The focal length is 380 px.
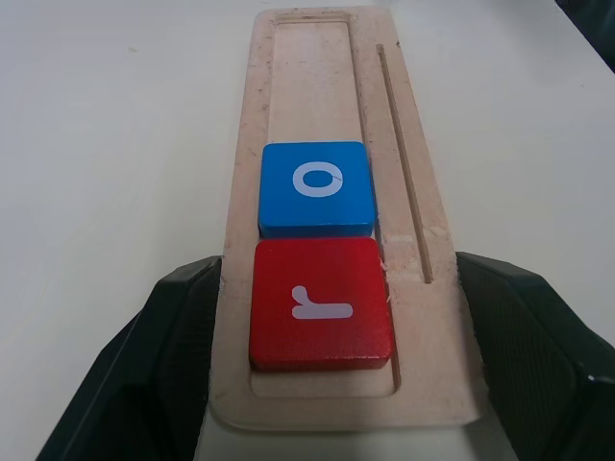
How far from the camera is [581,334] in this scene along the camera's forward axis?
0.204 ft

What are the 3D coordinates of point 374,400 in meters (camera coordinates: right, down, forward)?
(0.015, 0.037, 0.081)

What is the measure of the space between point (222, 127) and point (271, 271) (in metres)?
0.08

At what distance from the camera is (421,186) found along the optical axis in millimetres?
115

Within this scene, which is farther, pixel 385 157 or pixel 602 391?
pixel 385 157

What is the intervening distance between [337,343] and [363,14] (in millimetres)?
150

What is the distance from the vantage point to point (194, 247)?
0.383ft

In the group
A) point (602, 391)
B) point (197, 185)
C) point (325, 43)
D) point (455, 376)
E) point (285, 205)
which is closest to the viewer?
point (602, 391)

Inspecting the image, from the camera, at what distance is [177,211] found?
124 millimetres

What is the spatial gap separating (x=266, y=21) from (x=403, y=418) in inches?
6.49

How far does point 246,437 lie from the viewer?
0.09 meters

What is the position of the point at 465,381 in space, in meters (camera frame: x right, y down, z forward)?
(0.036, 0.033, 0.084)

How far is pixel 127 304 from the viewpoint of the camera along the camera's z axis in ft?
0.35

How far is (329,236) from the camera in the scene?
0.341ft

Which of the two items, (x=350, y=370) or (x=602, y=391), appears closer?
(x=602, y=391)

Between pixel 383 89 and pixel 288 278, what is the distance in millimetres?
88

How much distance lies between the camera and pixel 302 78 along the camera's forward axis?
15.0 centimetres

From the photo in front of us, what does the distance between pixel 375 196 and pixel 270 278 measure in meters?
0.04

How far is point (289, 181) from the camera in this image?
11.1 cm

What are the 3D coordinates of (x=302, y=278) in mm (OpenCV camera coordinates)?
(-1, 11, 93)

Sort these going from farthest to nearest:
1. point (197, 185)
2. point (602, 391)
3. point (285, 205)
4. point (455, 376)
point (197, 185) > point (285, 205) > point (455, 376) > point (602, 391)

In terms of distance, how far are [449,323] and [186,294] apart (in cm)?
6.1
